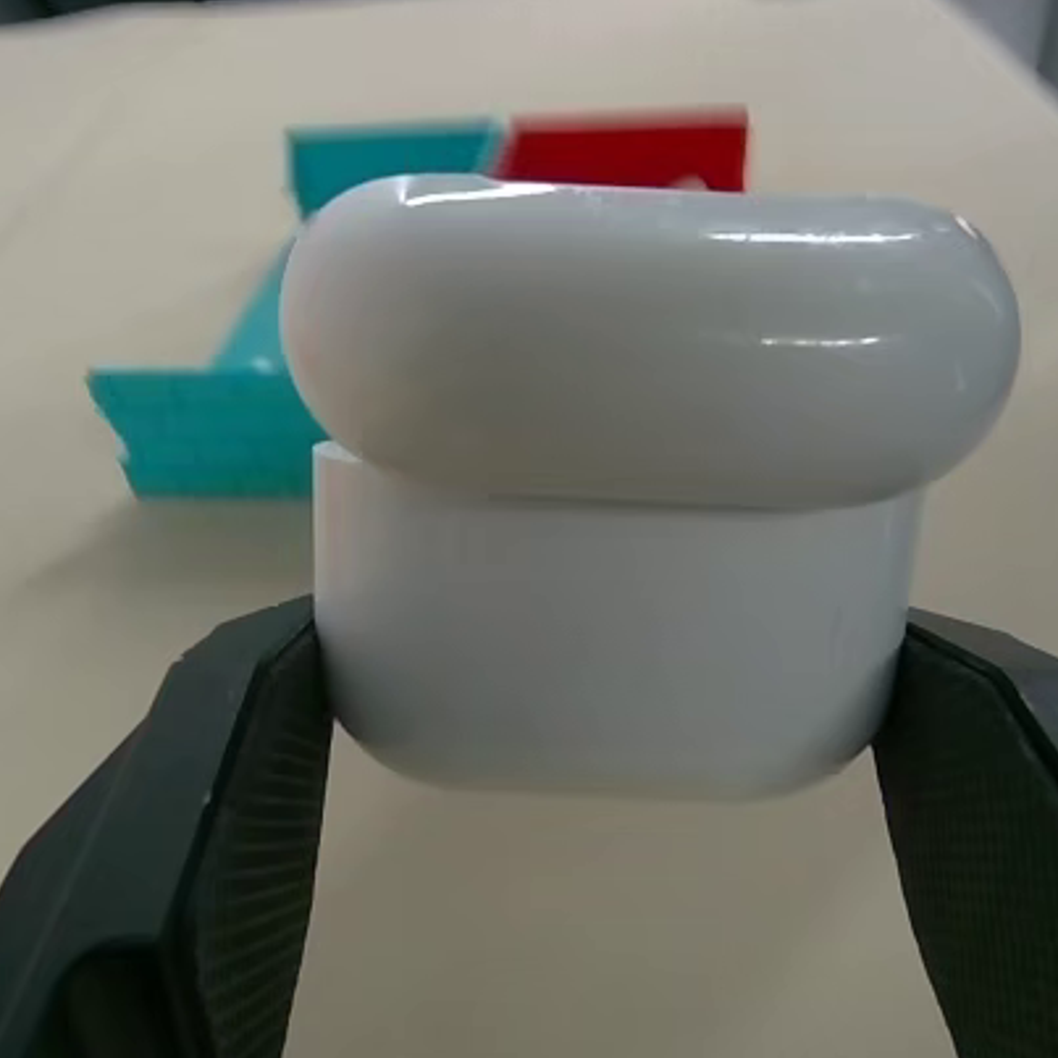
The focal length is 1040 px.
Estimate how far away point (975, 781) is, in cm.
7.6
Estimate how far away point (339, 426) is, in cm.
7.9
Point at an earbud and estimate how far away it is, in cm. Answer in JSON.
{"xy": [644, 426], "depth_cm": 7.3}
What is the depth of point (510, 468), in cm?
7.6
